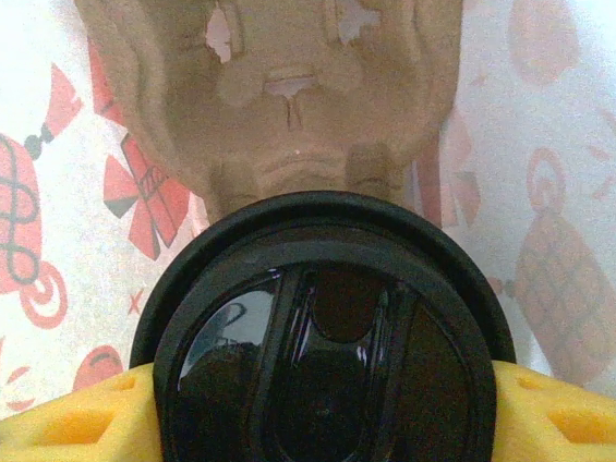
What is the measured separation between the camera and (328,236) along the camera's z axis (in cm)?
8.3

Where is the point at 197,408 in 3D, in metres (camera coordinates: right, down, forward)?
(-0.021, 0.034, 0.083)

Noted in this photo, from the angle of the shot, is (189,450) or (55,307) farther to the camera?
(55,307)

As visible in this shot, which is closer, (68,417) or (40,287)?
(68,417)

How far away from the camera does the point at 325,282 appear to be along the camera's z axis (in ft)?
0.273

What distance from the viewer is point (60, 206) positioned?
0.364ft

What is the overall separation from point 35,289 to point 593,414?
11.6 centimetres

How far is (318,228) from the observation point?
8.9cm

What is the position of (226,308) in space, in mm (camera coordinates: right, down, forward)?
(-16, 15, 83)

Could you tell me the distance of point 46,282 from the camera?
104 millimetres

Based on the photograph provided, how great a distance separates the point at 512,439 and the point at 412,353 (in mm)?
24

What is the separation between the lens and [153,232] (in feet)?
0.522

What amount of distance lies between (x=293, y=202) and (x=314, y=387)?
0.039m

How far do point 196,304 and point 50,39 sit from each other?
8.3 cm

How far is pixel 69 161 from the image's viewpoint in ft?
0.379

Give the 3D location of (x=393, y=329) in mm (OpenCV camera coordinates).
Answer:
(16, 19, 82)

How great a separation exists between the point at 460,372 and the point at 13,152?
0.348 ft

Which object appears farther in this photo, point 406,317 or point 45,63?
point 45,63

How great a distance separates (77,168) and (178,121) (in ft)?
0.130

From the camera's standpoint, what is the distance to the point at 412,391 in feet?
0.268

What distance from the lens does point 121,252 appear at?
13.8 cm
